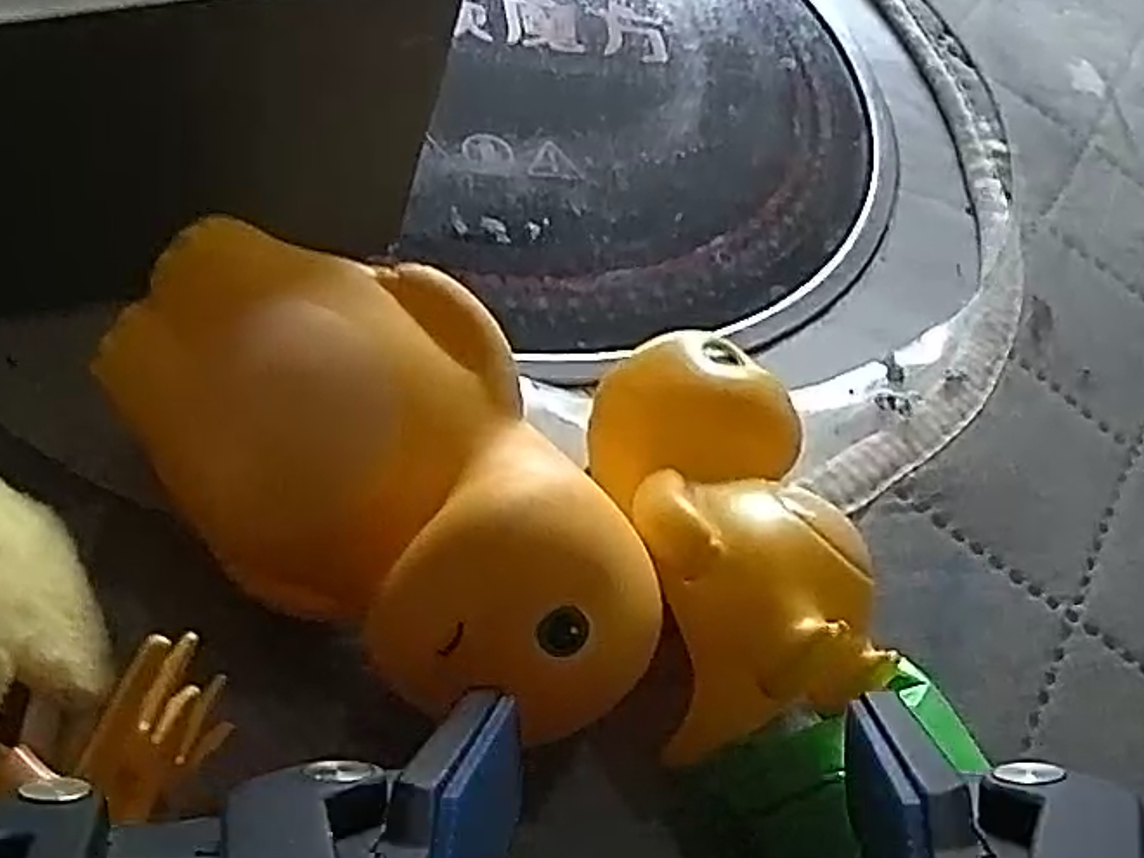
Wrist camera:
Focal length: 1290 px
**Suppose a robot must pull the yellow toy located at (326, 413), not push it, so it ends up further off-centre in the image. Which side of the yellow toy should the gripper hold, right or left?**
left

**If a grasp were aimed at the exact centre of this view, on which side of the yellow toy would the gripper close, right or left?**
right

